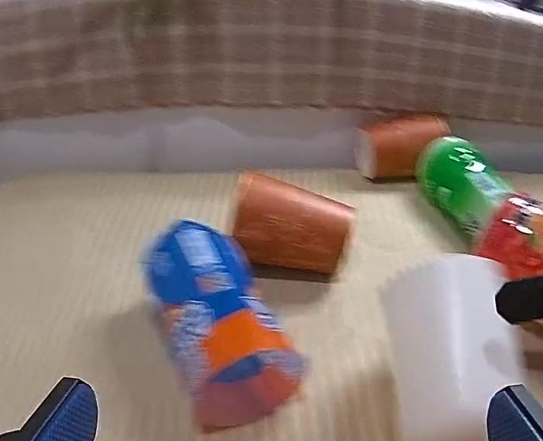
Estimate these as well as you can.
the depth at pixel (x=235, y=146)? Tell me briefly. Depth: 503 mm.
Between pixel (x=292, y=103) and pixel (x=65, y=192), how far is it? Tell me briefly. Estimated: 248 mm.
Depth reading at pixel (x=292, y=103)? Tell me briefly. Depth: 478 mm.
